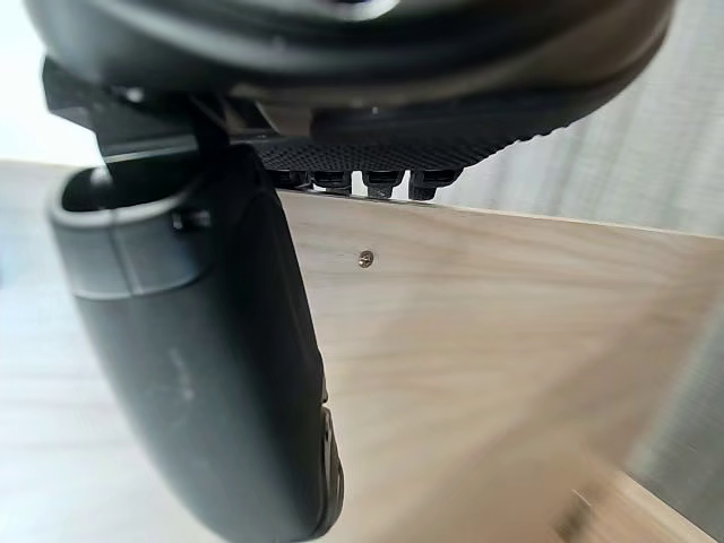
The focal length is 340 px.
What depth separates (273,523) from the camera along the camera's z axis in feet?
0.227

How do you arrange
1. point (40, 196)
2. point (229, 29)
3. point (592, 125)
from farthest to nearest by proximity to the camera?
point (592, 125)
point (40, 196)
point (229, 29)

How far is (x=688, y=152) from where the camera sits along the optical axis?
52.9 cm

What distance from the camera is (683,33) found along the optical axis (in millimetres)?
529

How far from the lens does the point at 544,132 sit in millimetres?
67

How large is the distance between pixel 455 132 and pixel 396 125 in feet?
0.040

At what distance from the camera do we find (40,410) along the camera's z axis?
16.3 centimetres

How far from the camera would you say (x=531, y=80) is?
0.166 ft

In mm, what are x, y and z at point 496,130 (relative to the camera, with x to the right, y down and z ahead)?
(24, -27, 64)

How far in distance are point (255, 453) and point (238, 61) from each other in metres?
0.063

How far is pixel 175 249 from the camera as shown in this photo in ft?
0.150

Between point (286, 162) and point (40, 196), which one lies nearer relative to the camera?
point (286, 162)

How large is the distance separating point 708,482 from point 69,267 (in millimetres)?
791

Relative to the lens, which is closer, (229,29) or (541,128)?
(229,29)

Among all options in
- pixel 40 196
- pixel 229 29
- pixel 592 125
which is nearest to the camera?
pixel 229 29

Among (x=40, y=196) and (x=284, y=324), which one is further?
(x=40, y=196)

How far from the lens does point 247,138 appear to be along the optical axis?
61 millimetres

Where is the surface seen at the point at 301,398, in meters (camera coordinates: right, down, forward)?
(-0.013, 0.024, 0.067)

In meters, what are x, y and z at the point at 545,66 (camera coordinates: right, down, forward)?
(0.025, -0.030, 0.048)

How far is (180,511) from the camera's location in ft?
0.678

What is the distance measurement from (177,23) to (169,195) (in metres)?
0.021

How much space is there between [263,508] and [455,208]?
0.174 m

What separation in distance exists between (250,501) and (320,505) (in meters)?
0.018
